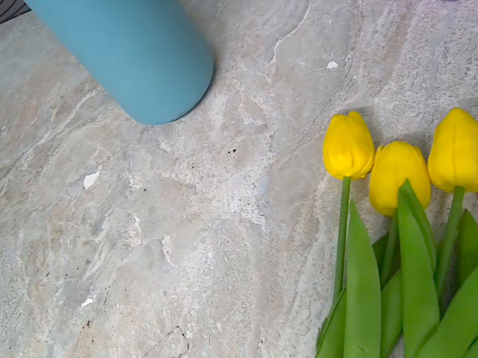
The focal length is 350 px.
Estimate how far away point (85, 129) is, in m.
0.392
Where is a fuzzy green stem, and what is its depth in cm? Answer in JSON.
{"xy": [457, 190], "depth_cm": 20.4}
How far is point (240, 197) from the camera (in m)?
0.283
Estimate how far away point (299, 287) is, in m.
0.238
